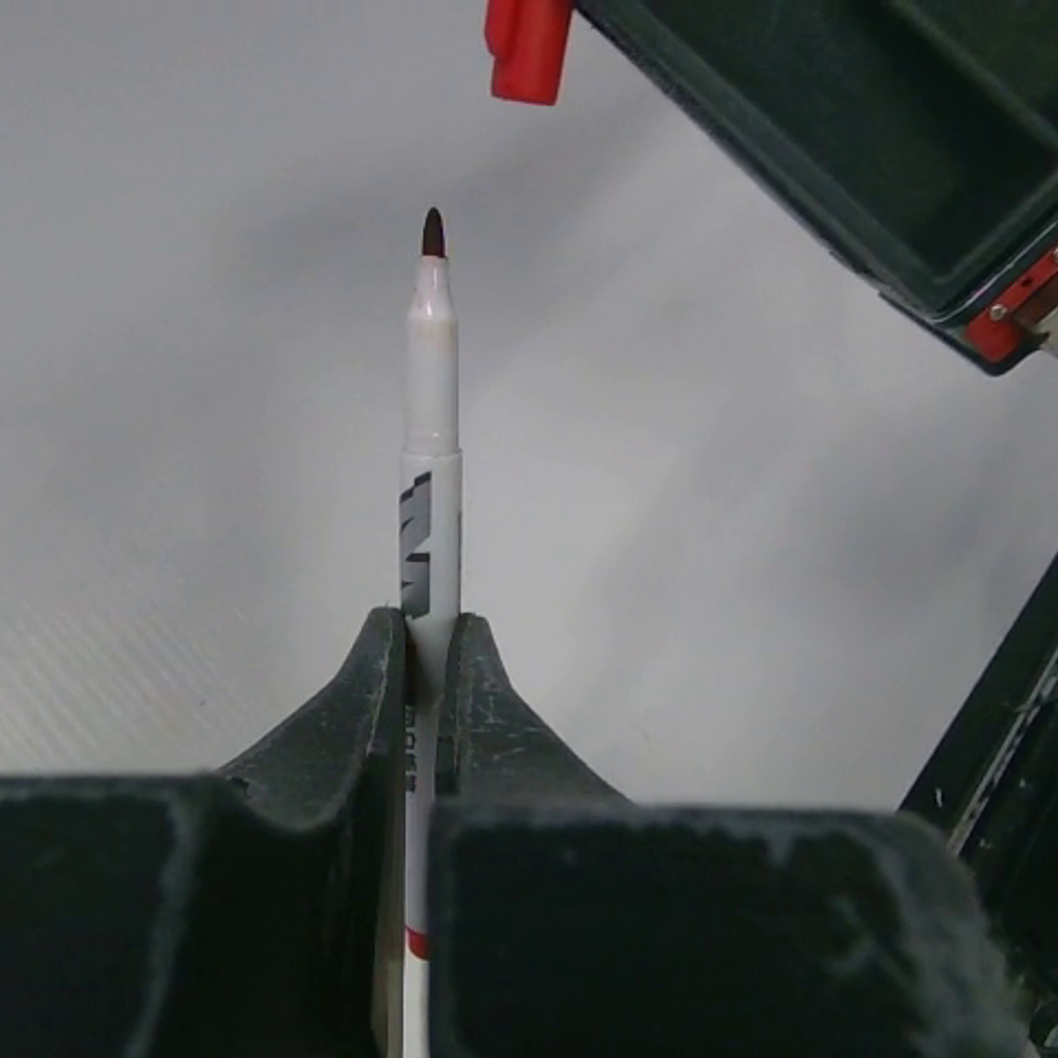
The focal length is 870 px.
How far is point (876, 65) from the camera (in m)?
0.114
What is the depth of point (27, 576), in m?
0.280
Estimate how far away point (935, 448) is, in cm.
42.8
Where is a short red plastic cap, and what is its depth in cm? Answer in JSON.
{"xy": [527, 31], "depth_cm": 12.6}
